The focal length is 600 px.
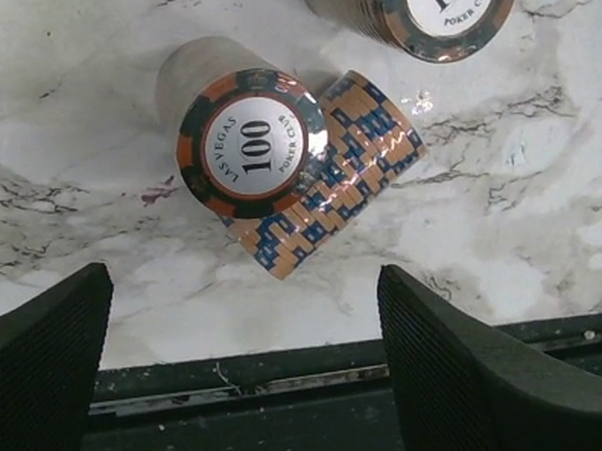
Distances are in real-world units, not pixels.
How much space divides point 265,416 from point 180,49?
0.172 meters

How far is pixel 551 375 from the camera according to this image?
0.273 feet

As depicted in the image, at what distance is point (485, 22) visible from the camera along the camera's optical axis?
157 millimetres

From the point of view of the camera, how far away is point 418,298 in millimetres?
120

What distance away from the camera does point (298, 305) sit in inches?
10.14

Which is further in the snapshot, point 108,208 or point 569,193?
point 569,193

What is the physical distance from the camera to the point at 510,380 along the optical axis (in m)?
0.080

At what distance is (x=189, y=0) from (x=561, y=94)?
16.4 cm

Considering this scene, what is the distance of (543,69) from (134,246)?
18.2 cm

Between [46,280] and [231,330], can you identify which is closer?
[46,280]

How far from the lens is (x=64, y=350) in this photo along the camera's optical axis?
0.113 meters

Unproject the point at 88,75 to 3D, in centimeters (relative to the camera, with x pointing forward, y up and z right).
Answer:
(19.2, 5.0, -7.0)

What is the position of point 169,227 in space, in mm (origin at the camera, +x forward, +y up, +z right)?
(223, -1, -50)

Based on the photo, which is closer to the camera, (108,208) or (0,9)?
(0,9)

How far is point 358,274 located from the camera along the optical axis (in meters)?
0.261

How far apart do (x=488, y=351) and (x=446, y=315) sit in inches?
0.68

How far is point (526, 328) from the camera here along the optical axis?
0.312 metres

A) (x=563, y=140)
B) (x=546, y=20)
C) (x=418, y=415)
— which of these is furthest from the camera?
(x=563, y=140)

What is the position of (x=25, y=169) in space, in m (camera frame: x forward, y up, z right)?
(0.197, 0.019, -0.094)

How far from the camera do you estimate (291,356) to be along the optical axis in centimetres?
27.1

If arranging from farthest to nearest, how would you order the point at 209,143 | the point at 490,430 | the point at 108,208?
1. the point at 108,208
2. the point at 209,143
3. the point at 490,430

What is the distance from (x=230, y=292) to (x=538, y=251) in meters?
0.151

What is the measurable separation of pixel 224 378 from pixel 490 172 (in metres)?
0.148
